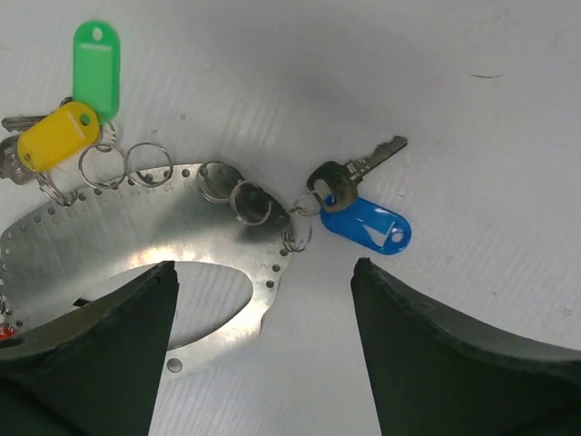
Q1. Find the depth of the spot at pixel 162,99. Answer in a sentence.
A1. The spot at pixel 162,99 sits about 19.3 cm away.

Q2. What margin of depth does the spot at pixel 317,322 have over the spot at pixel 335,31? Tell me briefly.
A2. Around 3.4 cm, I think.

Q3. Is the spot at pixel 4,80 nearer to the camera than the spot at pixel 139,291, or the other way round? Tell me briefly.
A3. The spot at pixel 139,291, I think.

Q4. Could you work out the distance between the spot at pixel 335,31 and the spot at pixel 4,80? Tell me briefly.
A4. Straight line: 16.8 cm.

Q5. Distance between the spot at pixel 317,322 and the spot at pixel 75,21 please
Tell me briefly.
A5. About 19.8 cm apart.

Q6. Estimate the real-world distance between the spot at pixel 444,296 and the spot at pixel 162,99. Tell me briefly.
A6. Somewhere around 17.9 cm.

Q7. depth from camera for the spot at pixel 75,21
Tell me briefly.
A7. 18.5 cm, roughly.

Q8. How far does the spot at pixel 444,296 lie from the point of view of this shot? Tell me briefly.
A8. About 21.4 cm from the camera.

